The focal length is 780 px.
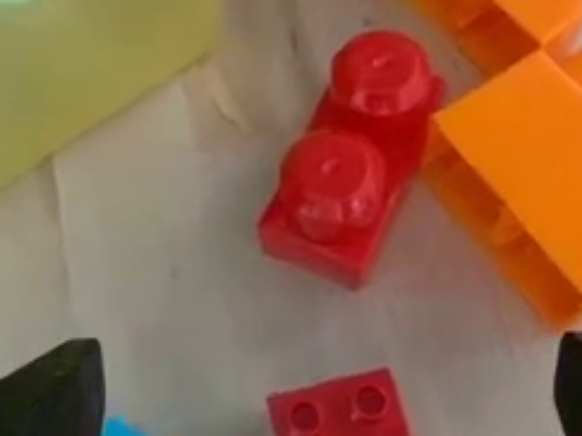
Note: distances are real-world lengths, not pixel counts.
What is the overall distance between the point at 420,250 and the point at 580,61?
6.7 centimetres

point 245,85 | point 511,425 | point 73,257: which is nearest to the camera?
point 511,425

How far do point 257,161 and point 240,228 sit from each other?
22mm

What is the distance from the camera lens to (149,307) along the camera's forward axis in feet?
0.724

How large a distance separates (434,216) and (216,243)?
6.4 cm

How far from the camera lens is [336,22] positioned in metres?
0.256

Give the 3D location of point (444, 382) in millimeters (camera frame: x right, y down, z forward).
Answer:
(41, 44, 209)

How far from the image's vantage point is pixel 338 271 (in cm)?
21.3

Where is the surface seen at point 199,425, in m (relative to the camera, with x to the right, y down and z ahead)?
(-0.024, 0.055, 0.207)

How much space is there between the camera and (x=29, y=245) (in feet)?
0.755

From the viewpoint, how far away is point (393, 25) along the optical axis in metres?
0.255

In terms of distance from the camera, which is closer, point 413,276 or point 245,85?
point 413,276

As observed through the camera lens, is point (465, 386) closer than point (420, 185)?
Yes

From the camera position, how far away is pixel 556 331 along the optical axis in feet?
0.696

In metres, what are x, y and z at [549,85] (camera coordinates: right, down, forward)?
(0.068, -0.035, 0.207)

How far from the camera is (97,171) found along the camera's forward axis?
23.9 cm

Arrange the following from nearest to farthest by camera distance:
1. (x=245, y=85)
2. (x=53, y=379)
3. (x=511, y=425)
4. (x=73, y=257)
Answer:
1. (x=53, y=379)
2. (x=511, y=425)
3. (x=73, y=257)
4. (x=245, y=85)

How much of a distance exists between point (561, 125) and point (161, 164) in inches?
4.52

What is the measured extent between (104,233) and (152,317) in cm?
3.0

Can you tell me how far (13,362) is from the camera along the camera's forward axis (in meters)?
0.216

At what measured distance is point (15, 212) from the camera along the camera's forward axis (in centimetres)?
23.5

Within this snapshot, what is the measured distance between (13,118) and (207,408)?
0.098m

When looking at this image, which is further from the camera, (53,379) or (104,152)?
(104,152)
